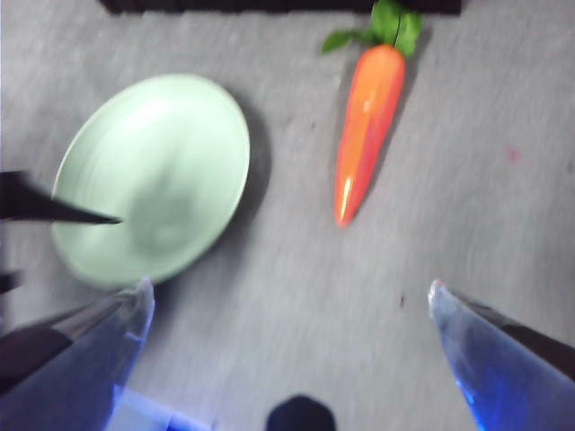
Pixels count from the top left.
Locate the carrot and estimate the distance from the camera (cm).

[367, 117], 30.8 cm

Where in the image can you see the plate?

[153, 170]

